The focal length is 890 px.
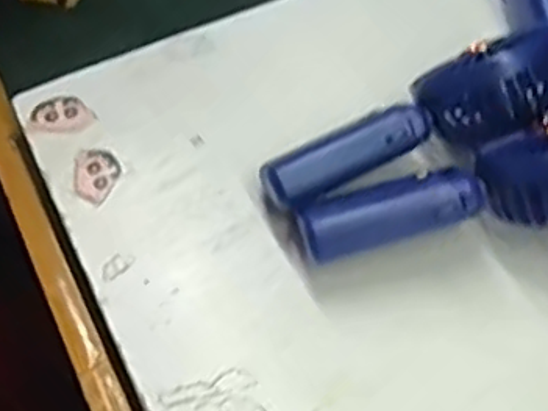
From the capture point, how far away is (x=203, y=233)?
49.3 cm

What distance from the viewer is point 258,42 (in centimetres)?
57.4

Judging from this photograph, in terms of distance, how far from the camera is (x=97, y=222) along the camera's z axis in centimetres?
49.7

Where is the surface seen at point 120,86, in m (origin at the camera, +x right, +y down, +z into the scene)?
(-0.097, -0.075, 0.558)

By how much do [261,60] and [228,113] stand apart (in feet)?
0.159

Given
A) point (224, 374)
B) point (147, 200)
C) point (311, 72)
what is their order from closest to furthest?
point (224, 374), point (147, 200), point (311, 72)

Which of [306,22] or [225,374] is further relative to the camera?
[306,22]

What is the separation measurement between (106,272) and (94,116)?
0.112 meters

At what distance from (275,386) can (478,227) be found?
0.146 metres

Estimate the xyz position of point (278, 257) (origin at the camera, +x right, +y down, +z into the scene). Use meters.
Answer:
(0.002, 0.028, 0.485)

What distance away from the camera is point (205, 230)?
19.45 inches

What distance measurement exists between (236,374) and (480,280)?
140mm

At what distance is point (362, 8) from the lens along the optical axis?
593mm

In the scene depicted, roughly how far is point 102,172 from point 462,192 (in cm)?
20.7

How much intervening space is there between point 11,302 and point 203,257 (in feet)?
2.282

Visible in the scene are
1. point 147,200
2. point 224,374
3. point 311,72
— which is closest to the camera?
point 224,374

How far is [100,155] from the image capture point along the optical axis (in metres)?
0.522

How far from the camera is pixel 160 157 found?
52.0 cm

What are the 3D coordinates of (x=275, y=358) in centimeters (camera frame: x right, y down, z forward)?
(0.1, 7.7, 45.0)

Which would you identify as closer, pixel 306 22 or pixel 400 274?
pixel 400 274

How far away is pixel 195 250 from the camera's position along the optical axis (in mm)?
487

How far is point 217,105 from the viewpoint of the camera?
1.782ft

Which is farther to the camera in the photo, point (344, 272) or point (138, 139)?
point (138, 139)
